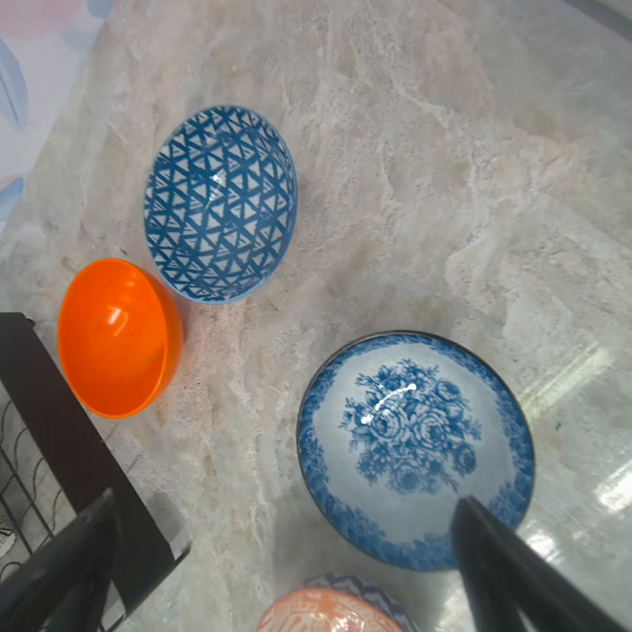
Input: If only the left half of the picture were blacked out, would the plain orange bowl near <120, 323> be mostly blacked out too?
A. no B. yes
Output: B
Input: Splitting the image down the middle and listing items per half, on which half's list, right or left, does the blue floral bowl near <412, 424> appear?
A. left B. right
Output: B
Input: If the plain orange bowl near <120, 323> were pushed a little toward the left edge of the frame, would it get farther from the centre?
A. yes B. no
Output: A
